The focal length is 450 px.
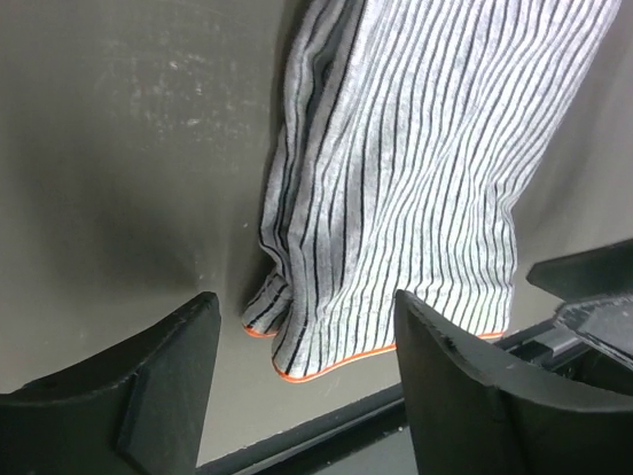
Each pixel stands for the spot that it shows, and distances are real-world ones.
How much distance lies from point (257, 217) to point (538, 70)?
0.441ft

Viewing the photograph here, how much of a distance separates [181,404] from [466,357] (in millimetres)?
66

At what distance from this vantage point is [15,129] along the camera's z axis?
0.335ft

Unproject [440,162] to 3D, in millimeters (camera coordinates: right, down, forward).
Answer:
(50, -31, 184)

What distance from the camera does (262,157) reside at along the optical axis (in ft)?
0.480

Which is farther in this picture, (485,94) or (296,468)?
(296,468)

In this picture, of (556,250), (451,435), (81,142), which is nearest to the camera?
(451,435)

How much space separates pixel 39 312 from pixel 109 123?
5.6 cm

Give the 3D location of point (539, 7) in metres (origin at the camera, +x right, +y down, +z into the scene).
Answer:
(0.087, -0.090, 0.177)

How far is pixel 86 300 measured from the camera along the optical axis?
0.419ft

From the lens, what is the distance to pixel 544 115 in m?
0.204

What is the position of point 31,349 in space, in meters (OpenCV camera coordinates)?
(-0.081, 0.032, 0.123)

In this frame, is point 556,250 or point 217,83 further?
point 556,250

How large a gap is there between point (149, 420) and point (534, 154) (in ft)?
0.662

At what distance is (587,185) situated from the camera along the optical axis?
1.017ft

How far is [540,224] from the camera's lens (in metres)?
0.290

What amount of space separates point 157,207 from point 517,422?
10.7cm

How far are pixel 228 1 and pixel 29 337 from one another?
0.356ft

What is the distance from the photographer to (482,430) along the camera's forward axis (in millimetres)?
74

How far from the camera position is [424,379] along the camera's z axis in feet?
0.361

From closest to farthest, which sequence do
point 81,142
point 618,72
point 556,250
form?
point 81,142
point 618,72
point 556,250

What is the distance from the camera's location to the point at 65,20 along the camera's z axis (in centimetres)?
10.1

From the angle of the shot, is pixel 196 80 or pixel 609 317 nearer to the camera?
pixel 196 80
